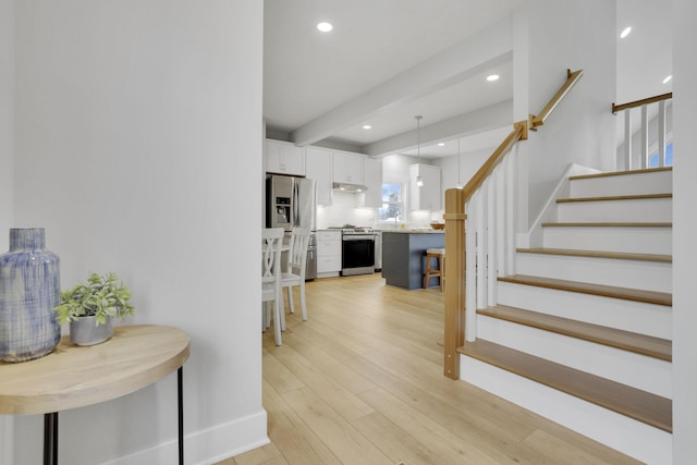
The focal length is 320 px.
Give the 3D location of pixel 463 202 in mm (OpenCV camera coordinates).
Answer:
(722, -192, 1998)

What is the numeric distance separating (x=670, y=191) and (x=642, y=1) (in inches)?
81.3

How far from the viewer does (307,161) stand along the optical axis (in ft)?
20.1

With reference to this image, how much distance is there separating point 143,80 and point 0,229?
0.65 meters

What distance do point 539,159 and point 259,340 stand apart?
8.42ft

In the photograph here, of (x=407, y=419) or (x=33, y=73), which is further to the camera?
(x=407, y=419)

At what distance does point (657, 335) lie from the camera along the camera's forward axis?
1571mm

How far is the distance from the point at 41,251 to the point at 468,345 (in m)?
2.07

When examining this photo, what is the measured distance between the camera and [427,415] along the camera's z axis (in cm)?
161

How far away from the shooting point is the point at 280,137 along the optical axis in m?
6.08

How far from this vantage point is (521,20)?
2572mm

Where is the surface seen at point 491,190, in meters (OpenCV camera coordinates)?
(0.95, -0.28, 2.10)

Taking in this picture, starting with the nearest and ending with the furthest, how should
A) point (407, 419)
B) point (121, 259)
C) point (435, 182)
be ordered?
point (121, 259)
point (407, 419)
point (435, 182)

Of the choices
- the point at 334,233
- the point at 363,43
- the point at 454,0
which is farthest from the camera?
the point at 334,233

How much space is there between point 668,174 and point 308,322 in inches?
126

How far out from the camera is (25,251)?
79 centimetres

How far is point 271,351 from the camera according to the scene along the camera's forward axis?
2.46 metres

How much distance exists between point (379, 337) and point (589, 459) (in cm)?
162

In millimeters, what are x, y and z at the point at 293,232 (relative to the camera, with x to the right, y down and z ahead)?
(-569, 0, 3289)

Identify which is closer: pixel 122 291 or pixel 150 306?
pixel 122 291

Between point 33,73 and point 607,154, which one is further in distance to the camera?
point 607,154

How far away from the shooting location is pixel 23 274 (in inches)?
30.4

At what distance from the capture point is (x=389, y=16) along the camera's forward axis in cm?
280
